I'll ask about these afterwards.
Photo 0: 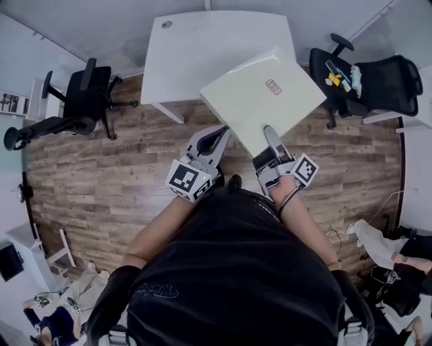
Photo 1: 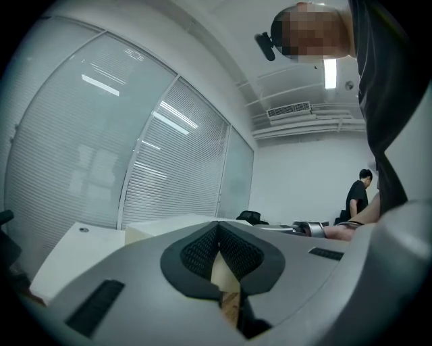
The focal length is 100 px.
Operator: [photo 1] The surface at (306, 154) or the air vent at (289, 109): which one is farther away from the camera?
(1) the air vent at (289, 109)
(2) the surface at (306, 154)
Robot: 2
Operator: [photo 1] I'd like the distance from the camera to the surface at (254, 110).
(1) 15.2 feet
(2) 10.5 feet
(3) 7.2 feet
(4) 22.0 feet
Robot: 3
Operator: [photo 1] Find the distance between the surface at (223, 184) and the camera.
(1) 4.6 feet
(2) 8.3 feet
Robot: 1
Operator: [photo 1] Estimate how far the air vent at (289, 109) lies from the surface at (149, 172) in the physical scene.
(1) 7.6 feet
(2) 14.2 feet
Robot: 1
